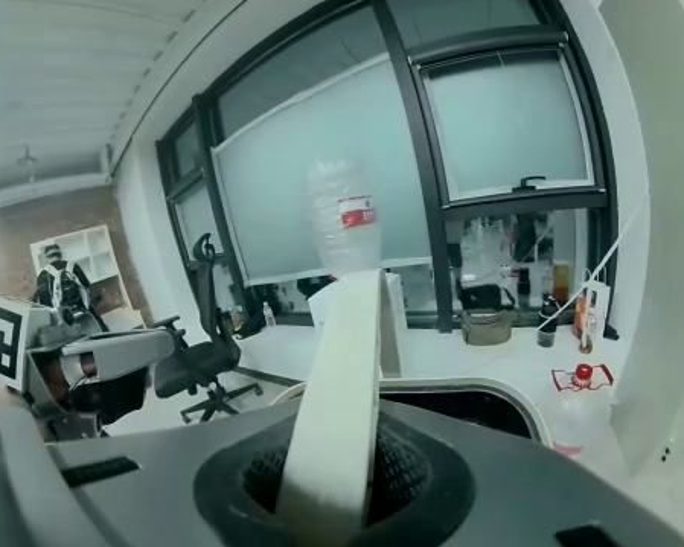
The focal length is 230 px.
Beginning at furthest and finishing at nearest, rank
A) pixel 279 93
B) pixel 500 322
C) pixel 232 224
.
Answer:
pixel 232 224 → pixel 279 93 → pixel 500 322

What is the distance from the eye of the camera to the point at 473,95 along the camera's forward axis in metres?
0.92

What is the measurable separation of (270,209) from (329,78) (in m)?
1.00

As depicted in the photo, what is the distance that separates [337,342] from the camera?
9.3cm

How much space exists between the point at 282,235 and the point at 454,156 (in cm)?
126.6

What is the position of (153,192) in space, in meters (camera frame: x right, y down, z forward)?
(-2.130, -0.932, 2.095)

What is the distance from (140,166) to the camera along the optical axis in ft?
6.42

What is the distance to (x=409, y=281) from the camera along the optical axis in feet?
4.87

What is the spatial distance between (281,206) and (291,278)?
54.9cm

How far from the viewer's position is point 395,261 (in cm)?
137.3

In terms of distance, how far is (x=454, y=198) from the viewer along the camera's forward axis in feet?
3.64

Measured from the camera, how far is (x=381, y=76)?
1.07m

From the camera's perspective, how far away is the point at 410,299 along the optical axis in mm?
1527

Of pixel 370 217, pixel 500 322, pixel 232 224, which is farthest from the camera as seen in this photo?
pixel 232 224

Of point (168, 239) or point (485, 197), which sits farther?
point (168, 239)

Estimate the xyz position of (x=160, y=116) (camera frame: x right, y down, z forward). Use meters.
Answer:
(-1.824, -1.609, 1.707)

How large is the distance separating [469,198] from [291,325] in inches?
63.79

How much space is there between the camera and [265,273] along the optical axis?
191.9 centimetres

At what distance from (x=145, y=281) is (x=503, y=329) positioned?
12.405 feet

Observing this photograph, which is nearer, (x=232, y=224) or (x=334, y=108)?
(x=334, y=108)

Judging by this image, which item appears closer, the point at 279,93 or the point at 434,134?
the point at 434,134

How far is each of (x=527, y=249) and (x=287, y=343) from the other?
5.684ft

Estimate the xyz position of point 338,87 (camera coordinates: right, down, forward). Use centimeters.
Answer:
(-1.7, -113.9, 119.3)
